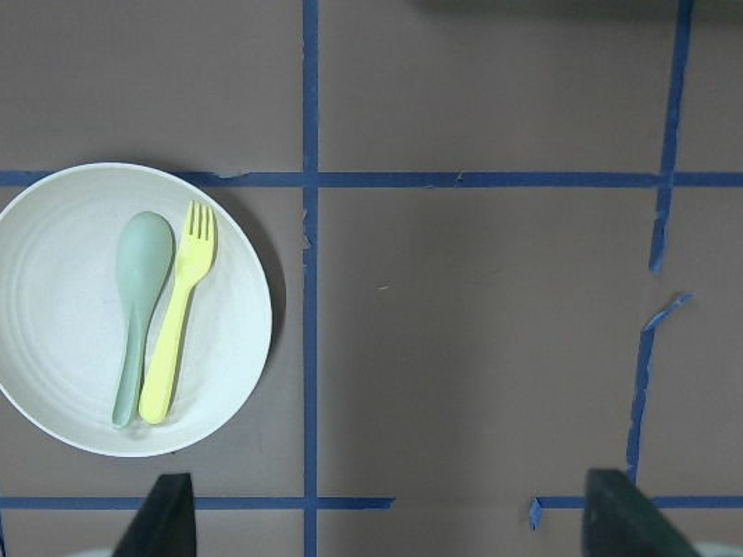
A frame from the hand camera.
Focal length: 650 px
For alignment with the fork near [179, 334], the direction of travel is left.
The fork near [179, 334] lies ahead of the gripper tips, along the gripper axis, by 0.286 meters.
